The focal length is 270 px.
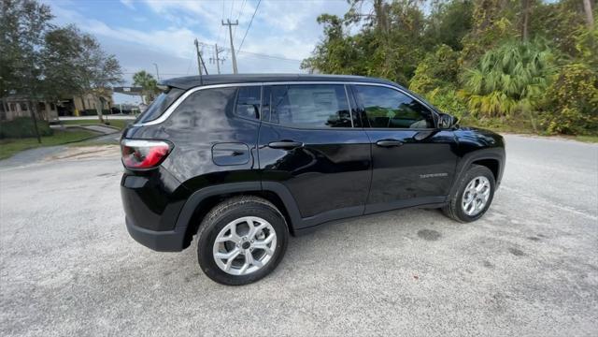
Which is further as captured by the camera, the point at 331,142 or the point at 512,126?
the point at 512,126

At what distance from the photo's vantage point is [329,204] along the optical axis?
8.45 ft

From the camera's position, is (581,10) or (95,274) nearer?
(95,274)

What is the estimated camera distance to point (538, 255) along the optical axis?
2.65m

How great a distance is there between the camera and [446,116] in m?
2.95

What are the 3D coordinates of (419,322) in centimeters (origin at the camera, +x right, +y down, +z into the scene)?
(85, 108, 191)

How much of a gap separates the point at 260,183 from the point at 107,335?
1.47 meters

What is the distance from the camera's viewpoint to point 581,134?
29.9 ft

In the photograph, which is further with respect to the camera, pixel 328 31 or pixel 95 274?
pixel 328 31

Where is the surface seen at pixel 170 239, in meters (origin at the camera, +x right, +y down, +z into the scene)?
(-1.03, 0.56, 2.17)

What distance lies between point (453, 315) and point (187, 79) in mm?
2778

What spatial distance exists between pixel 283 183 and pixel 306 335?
1.12 meters

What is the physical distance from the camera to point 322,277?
2.41 meters

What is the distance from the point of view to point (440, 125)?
9.66ft

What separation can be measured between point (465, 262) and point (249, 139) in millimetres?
2299

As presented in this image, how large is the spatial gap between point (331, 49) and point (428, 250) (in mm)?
18954

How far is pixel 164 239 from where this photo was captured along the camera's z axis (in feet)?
7.09

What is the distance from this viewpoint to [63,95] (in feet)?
56.0

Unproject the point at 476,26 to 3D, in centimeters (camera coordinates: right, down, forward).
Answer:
(886, -708, 1359)

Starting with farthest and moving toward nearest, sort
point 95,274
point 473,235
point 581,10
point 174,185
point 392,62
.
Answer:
point 392,62
point 581,10
point 473,235
point 95,274
point 174,185

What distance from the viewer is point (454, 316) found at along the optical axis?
1956 millimetres

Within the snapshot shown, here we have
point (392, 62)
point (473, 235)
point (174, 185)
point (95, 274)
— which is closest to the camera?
point (174, 185)

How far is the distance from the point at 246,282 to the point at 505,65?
13769 mm
